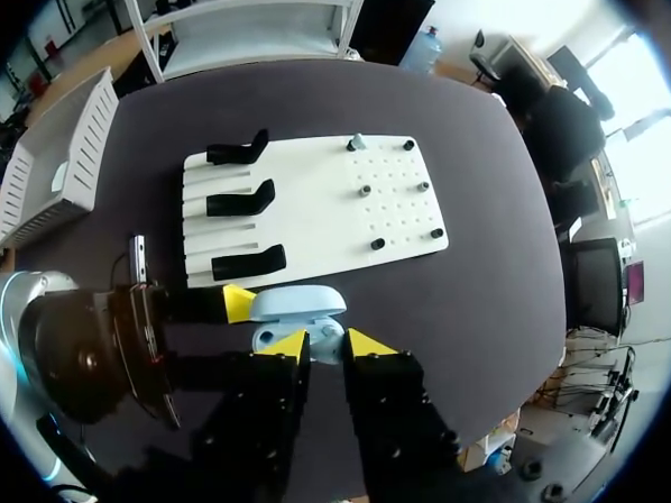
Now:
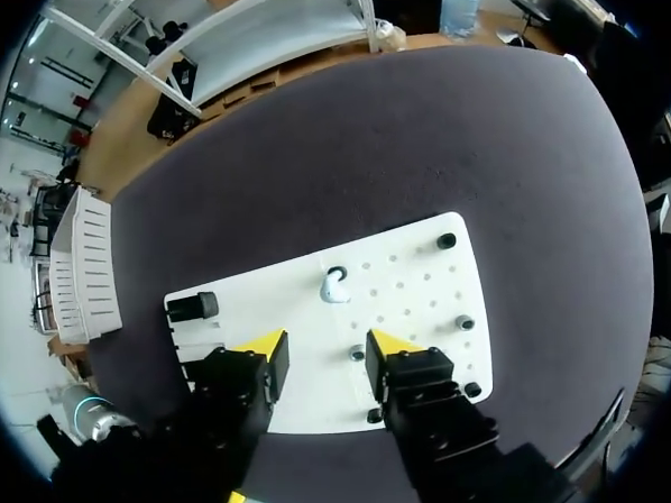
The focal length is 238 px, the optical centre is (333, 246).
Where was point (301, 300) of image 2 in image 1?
[323, 158]
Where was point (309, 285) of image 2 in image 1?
[331, 150]
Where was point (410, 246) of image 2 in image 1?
[389, 144]
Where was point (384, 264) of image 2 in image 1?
[375, 149]
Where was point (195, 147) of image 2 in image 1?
[242, 71]
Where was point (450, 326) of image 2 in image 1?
[414, 188]
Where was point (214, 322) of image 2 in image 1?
[246, 171]
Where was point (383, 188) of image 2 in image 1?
[373, 119]
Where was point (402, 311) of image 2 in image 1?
[387, 174]
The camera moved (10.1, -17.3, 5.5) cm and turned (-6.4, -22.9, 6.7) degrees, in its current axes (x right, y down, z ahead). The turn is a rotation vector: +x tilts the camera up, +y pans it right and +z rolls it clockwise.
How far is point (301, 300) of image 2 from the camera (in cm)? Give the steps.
In image 1: (323, 158)
Lens distortion: small
Without the rotation = (323, 158) rotated by (6.4, 22.9, -6.7) degrees = (410, 116)
Shift in y = 116 - 300 = -184 px
Pixels from centre = 116 - 246 = -130 px
Depth = (focal length * move down - pixels from centre * move ahead) / shift = (238 * (-17.3) - (-130) * 5.5) / (-184) = (-4117.4 - (-715)) / (-184) = -3402.4 / (-184) = 18.5 cm
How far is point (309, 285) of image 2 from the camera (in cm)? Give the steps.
In image 1: (331, 150)
Lens distortion: small
Without the rotation = (331, 150) rotated by (6.4, 22.9, -6.7) degrees = (419, 104)
Shift in y = 104 - 285 = -181 px
Pixels from centre = 104 - 246 = -142 px
Depth = (focal length * move down - pixels from centre * move ahead) / shift = (238 * (-17.3) - (-142) * 5.5) / (-181) = (-4117.4 - (-781)) / (-181) = -3336.4 / (-181) = 18.4 cm
